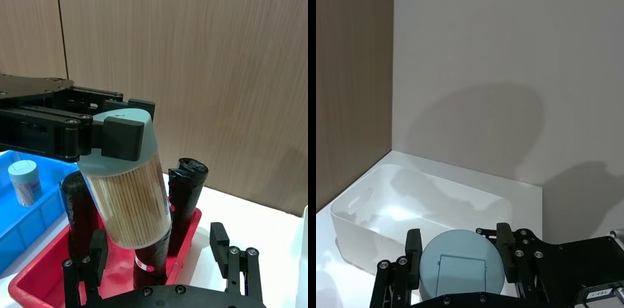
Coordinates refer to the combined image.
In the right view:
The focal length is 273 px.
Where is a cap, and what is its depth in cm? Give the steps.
Position in the image: (461, 266)
Edges: (419, 267), (501, 259)
Apparent size = √((501 − 419)² + (267 − 259)²) = 82 px
Physical size ≈ 5.0 cm
Depth = focal length × physical size / apparent size = 273 × 5.0 / 82 = 16.6 cm
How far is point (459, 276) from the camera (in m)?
0.160
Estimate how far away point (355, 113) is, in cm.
67.2
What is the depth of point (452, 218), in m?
0.605
